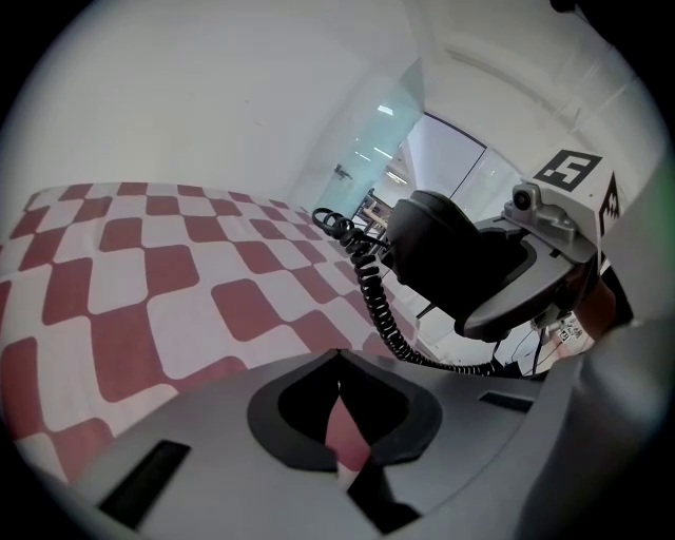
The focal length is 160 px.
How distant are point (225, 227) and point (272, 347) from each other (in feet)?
0.793

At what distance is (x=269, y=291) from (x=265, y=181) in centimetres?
106.4

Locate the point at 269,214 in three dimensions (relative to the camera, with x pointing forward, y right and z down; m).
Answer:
(0.404, -0.184, -0.157)

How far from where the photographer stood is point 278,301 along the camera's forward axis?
0.215m

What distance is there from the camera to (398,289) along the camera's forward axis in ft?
6.525

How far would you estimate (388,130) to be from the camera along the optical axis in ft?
4.098

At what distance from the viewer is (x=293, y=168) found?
1.028 m

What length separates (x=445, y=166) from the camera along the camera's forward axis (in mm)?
1912

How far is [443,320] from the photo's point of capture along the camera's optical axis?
5.937 feet

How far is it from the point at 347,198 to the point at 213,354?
182.5 cm

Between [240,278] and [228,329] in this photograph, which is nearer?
[228,329]

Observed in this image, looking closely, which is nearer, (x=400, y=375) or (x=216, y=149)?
(x=400, y=375)

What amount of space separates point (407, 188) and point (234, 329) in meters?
3.440

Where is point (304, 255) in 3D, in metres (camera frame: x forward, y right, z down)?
(0.346, -0.072, -0.036)

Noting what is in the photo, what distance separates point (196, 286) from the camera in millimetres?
153

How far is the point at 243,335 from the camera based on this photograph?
149 mm

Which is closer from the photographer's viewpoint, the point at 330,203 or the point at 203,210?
the point at 203,210

